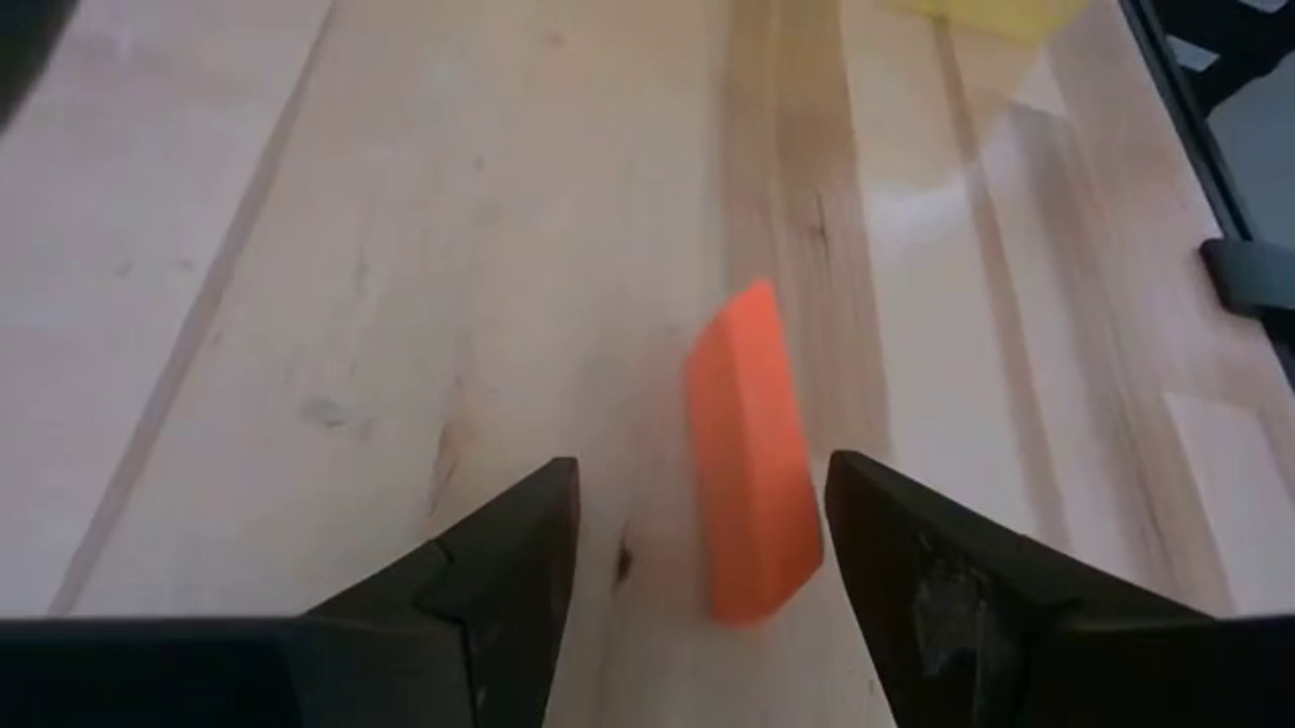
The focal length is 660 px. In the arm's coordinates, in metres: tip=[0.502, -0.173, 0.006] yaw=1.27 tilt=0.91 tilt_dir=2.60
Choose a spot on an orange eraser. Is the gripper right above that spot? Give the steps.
Orange eraser: pixel (753, 464)
Going straight down, the gripper lands at: (698, 499)
Gap right in the image ~ 0.005 m
Gap up in the image ~ 0.003 m
Image right, in the arm's axes = (cos(yaw), sin(yaw)) = (cos(1.27), sin(1.27)) = (0.296, 0.955)
Image up, in the arm's axes = (-sin(yaw), cos(yaw)) = (-0.955, 0.296)
Move = gap right * image right + gap up * image up = 0.005 * (0.296, 0.955) + 0.003 * (-0.955, 0.296) = (-0.001, 0.006) m
Goal = tip + move = (0.502, -0.173) + (-0.001, 0.006) = (0.501, -0.167) m
Distance to move = sqrt((-0.001)**2 + 0.006**2) = 0.006 m
Lined up (within 0.02 m)? 0.006 < 0.02, so yes
